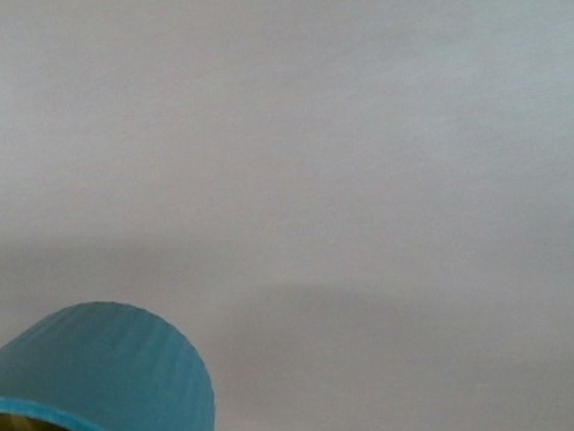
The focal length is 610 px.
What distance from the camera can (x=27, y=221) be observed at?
31.2 centimetres

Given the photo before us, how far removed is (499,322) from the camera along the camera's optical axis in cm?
32.2

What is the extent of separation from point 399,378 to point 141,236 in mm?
156

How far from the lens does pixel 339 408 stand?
0.32 m

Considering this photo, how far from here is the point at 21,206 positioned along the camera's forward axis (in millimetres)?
311

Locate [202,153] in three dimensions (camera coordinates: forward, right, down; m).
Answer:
(0.313, -0.043, -0.031)

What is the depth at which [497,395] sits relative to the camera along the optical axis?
325 millimetres

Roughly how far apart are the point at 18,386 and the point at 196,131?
19.7cm

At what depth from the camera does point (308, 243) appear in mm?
317

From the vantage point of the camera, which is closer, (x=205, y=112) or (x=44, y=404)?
(x=44, y=404)

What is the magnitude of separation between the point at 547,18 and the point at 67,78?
0.24 meters

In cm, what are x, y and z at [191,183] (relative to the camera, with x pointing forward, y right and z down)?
(31.4, -4.9, -1.6)

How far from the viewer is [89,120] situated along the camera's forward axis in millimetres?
310

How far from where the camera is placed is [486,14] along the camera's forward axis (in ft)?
1.02

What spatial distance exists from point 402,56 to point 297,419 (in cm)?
19.4

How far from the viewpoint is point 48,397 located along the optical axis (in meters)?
0.13

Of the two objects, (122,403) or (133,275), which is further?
(133,275)

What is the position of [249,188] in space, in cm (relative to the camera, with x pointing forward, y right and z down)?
(31.5, -1.9, -1.3)

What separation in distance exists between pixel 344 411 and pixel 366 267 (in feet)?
0.26

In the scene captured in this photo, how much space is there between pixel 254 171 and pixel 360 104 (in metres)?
0.06

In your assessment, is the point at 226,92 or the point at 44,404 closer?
the point at 44,404
